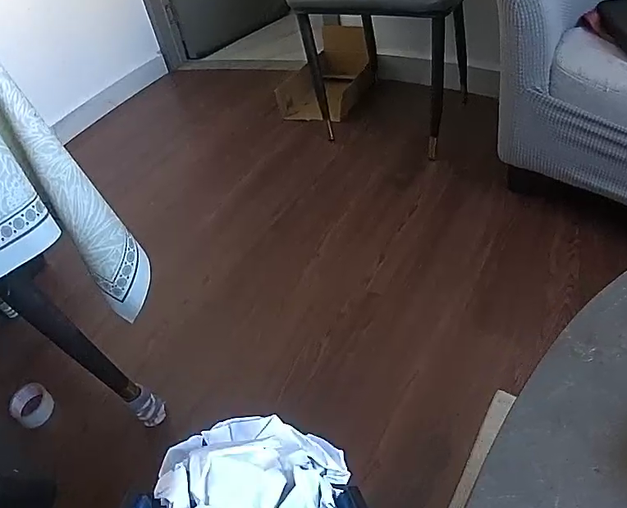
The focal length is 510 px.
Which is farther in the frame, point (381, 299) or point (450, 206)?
point (450, 206)

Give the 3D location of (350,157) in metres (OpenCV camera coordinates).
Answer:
(0.099, -0.256, 1.316)

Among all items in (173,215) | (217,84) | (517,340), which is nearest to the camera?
(517,340)

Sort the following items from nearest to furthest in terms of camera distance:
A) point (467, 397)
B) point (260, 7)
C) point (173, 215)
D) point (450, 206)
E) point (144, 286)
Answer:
1. point (144, 286)
2. point (467, 397)
3. point (450, 206)
4. point (173, 215)
5. point (260, 7)

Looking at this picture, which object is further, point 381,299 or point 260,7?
point 260,7

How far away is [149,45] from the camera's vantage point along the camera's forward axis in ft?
6.609

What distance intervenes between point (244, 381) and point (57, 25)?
160.1cm

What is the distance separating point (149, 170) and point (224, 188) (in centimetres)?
29.9

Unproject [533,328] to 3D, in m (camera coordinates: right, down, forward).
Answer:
(0.396, 0.115, 0.836)

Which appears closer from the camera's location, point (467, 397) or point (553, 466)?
point (553, 466)

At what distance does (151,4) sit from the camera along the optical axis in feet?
6.371

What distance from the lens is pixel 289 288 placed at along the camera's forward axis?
3.211ft

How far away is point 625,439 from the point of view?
0.157 m

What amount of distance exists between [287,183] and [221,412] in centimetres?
65.6

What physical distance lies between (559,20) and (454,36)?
0.643 m

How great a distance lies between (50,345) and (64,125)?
3.786ft

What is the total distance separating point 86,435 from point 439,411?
59.8 centimetres

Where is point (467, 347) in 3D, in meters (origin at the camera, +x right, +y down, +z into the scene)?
(0.264, 0.149, 0.821)

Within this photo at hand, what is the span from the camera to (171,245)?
1.138 meters

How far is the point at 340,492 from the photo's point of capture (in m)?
0.114

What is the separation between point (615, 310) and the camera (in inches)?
8.02

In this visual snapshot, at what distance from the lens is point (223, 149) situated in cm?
145.4

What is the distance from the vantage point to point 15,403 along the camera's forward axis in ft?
2.631
